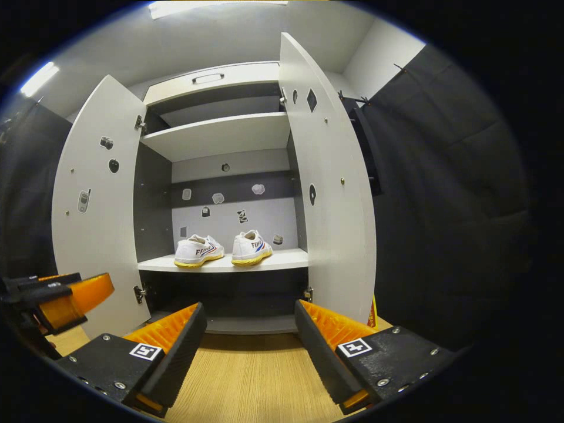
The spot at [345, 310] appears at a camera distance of 8.3 inches.
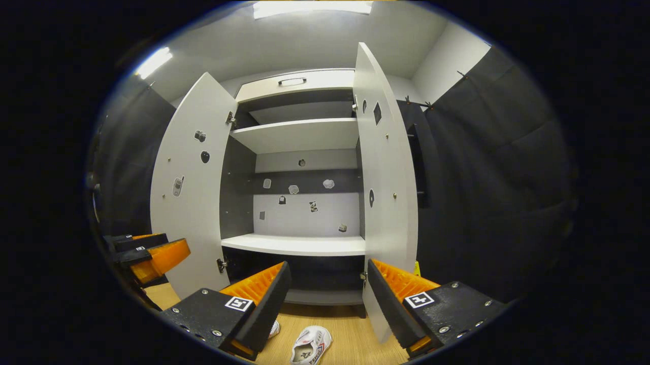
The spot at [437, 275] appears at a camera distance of 28.7 inches.
